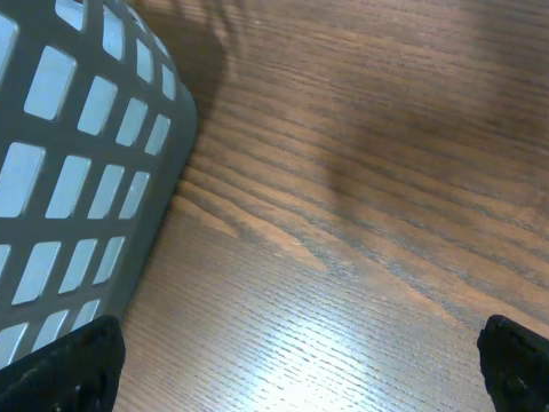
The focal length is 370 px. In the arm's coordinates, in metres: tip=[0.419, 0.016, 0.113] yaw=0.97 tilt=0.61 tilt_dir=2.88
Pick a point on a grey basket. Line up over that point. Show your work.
Grey basket: at (62, 112)
Where the gripper would land: (343, 291)
Offset right in the picture ≈ -0.085 m
Offset up in the picture ≈ 0.070 m
Picture right, in the arm's axes = (cos(yaw), sin(yaw)) = (cos(0.97), sin(0.97)) = (0.565, 0.825)
Picture up, in the arm's axes = (-sin(yaw), cos(yaw)) = (-0.825, 0.565)
Move = offset right × picture right + offset up × picture up = -0.085 × (0.565, 0.825) + 0.070 × (-0.825, 0.565) = (-0.106, -0.031) m
Target = tip + move = (0.419, 0.016) + (-0.106, -0.031) = (0.313, -0.015) m
Distance to move = √((-0.106)² + (-0.031)²) = 0.110 m
Lined up before moving (within 0.02 m)? 0.110 ≥ 0.02, so no
